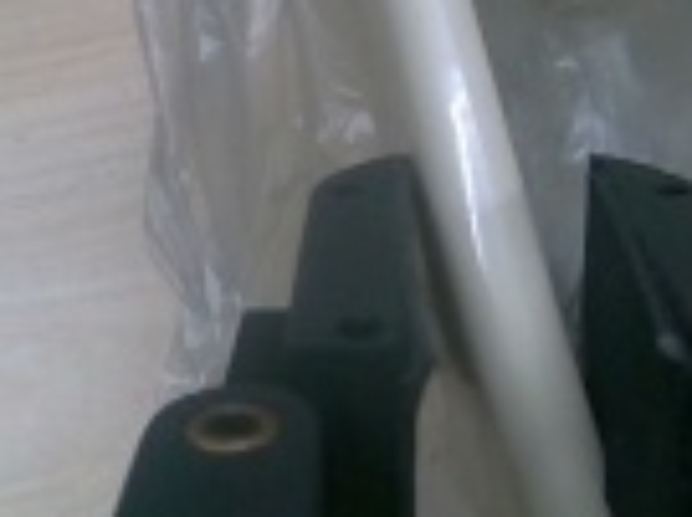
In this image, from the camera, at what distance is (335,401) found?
78mm

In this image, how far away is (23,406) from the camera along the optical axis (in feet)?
0.788

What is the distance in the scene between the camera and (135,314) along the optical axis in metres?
0.248

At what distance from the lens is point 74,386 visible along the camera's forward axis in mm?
242

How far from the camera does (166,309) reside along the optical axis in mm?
249

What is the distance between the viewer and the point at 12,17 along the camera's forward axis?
26.3cm

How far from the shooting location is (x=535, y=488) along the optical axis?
0.088 metres

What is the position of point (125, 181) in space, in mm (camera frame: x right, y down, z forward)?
(-50, -18, 255)

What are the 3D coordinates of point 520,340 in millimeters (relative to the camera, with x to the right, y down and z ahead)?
(14, 7, 90)

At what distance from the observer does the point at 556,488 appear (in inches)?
3.46

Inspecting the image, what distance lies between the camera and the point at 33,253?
24.9cm
